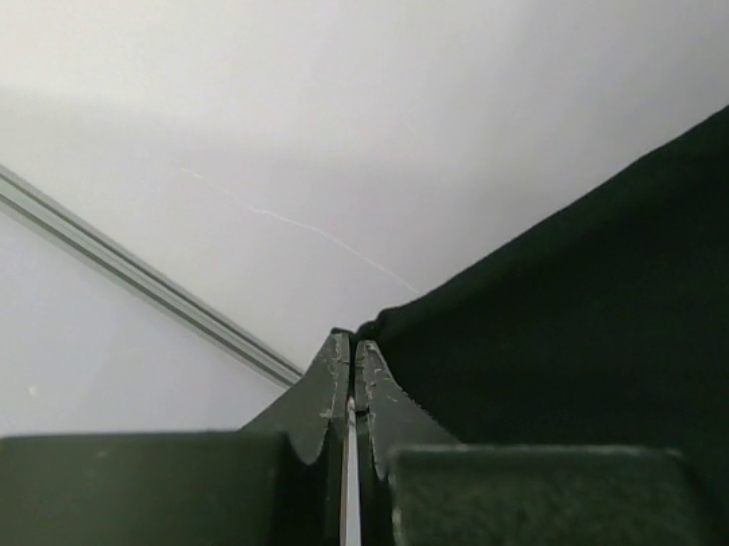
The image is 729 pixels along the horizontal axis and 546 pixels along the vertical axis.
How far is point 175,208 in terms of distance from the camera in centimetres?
64.6

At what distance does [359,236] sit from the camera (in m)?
0.708

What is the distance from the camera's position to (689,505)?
0.032 meters

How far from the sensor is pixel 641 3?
1.941 feet

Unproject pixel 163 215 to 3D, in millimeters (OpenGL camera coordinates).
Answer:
(-250, 72, -648)

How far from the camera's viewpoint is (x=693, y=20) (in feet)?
2.003

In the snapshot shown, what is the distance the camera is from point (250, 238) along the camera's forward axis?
685 mm

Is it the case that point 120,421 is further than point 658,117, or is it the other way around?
point 658,117

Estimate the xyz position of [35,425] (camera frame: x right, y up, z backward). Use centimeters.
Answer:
(-29.2, -13.6, -45.5)

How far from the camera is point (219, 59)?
560 mm

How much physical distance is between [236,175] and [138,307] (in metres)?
0.208

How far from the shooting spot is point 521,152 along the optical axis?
0.674 metres

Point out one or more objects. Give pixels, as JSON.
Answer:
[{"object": "black cloth", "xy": [602, 346]}]

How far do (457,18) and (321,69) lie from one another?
158 mm

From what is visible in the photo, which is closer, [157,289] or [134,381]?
[134,381]

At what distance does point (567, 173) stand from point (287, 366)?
0.484 m

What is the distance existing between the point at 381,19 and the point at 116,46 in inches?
10.96
